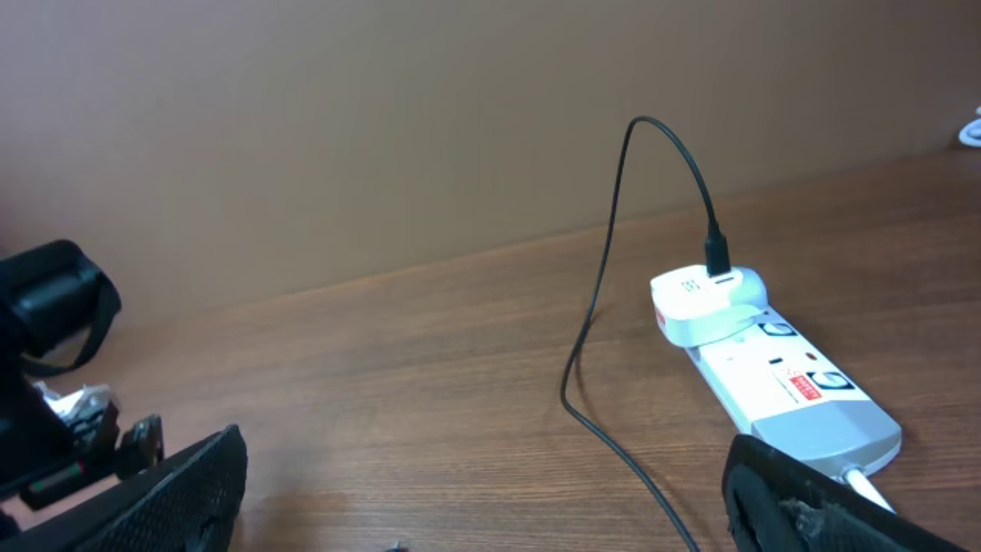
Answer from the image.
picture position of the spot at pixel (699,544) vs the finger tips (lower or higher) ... lower
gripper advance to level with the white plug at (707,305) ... 0.209m
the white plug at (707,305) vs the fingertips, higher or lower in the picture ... higher
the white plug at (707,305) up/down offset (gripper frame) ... down 0.079m
